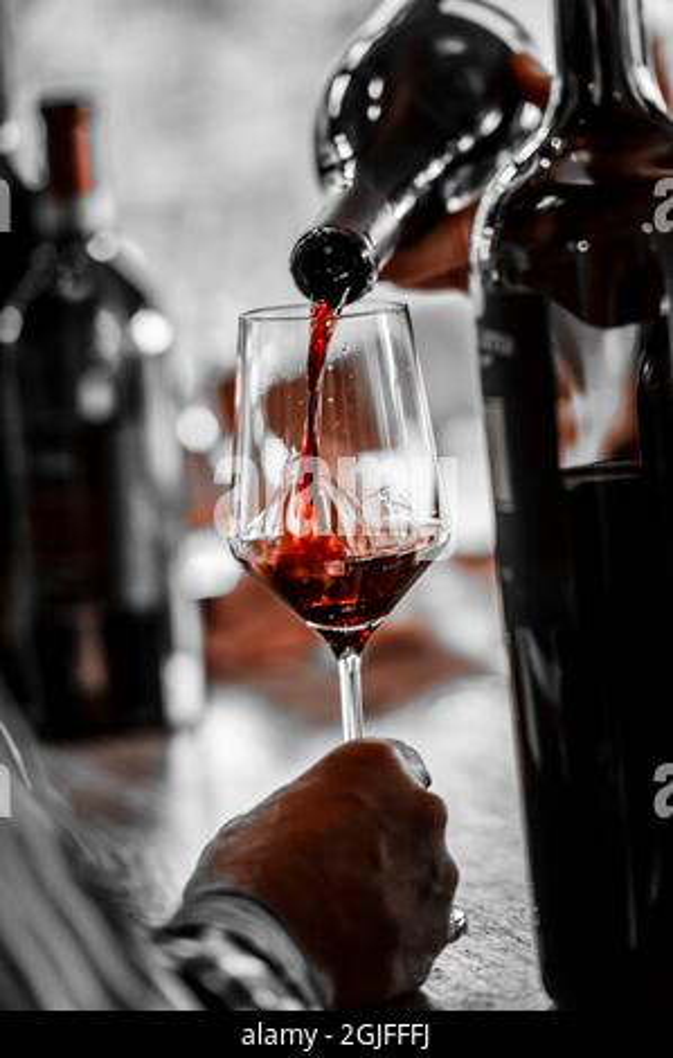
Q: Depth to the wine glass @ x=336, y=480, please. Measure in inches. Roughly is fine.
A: 40
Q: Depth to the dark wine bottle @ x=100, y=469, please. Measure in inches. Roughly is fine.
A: 60
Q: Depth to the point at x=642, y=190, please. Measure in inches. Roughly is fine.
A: 37
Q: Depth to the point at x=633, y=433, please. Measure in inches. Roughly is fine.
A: 37
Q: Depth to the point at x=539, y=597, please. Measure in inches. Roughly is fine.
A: 37
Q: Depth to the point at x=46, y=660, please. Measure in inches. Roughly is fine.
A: 60
